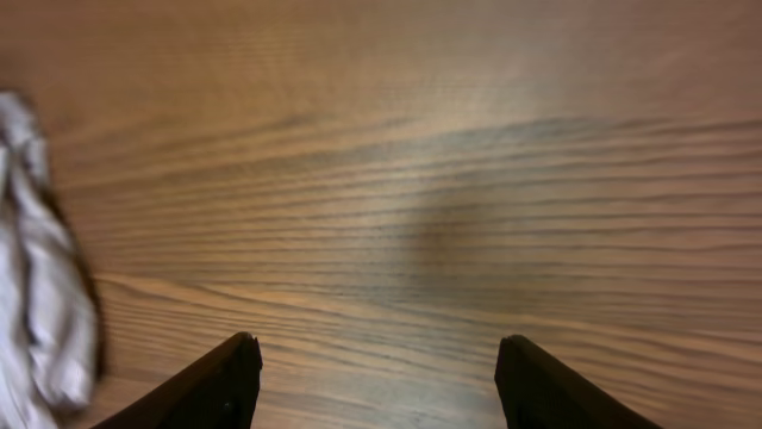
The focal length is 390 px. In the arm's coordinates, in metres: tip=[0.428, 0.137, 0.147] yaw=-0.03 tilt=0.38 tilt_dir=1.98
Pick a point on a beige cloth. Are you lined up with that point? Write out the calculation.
Beige cloth: at (45, 305)
Going straight down, the gripper lands at: (419, 248)
Error right in the image ≈ -0.299 m
Error up in the image ≈ -0.058 m
Image right, in the arm's axes = (cos(yaw), sin(yaw)) = (cos(-0.03), sin(-0.03)) = (1.000, -0.030)
Image up, in the arm's axes = (-sin(yaw), cos(yaw)) = (0.030, 1.000)
Move = error right × image right + error up × image up = -0.299 × (1.000, -0.030) + (-0.058) × (0.030, 1.000) = (-0.301, -0.049) m
New position = tip + move = (0.428, 0.137) + (-0.301, -0.049) = (0.127, 0.088) m
Length of the move = √((-0.301)² + (-0.049)²) = 0.305 m
Lined up (within 0.02 m)? 0.305 ≥ 0.02, so no
